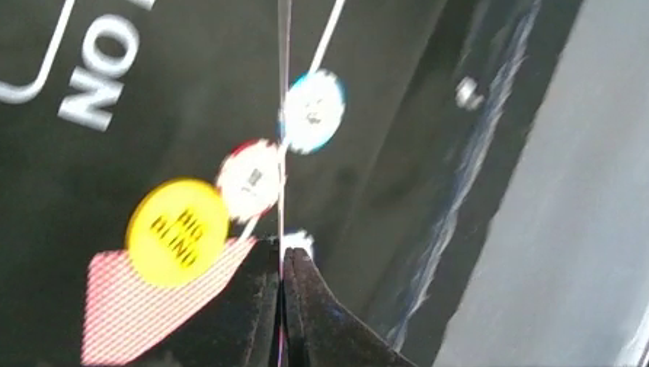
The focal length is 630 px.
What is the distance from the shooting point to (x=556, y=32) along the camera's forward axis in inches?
18.08

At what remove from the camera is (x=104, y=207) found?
0.268m

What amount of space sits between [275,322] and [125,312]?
0.213 meters

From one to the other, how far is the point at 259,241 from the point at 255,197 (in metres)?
0.025

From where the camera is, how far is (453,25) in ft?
1.261

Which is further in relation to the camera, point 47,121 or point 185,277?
point 185,277

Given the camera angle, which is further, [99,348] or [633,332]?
[633,332]

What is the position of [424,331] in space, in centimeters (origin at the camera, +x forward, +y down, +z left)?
(45.5, 10.6, -7.1)

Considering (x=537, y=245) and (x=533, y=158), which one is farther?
(x=537, y=245)

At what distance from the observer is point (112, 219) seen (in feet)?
0.894

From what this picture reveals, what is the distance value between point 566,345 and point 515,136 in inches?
10.64

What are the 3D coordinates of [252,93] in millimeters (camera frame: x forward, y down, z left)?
(302, -43, 35)

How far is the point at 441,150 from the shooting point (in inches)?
16.13

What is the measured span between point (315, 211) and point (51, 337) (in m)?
0.150

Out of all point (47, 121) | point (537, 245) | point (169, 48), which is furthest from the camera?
point (537, 245)

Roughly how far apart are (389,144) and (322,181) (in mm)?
53

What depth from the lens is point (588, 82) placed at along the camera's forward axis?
20.01 inches

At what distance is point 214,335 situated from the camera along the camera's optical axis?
88mm

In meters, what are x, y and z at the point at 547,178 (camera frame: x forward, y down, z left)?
(0.506, -0.004, -0.176)

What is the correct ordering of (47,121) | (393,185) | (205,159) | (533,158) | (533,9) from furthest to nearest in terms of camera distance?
(533,158), (533,9), (393,185), (205,159), (47,121)

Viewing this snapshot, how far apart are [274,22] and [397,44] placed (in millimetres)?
87

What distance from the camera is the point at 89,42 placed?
0.245 meters

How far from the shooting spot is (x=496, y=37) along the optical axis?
41.5cm
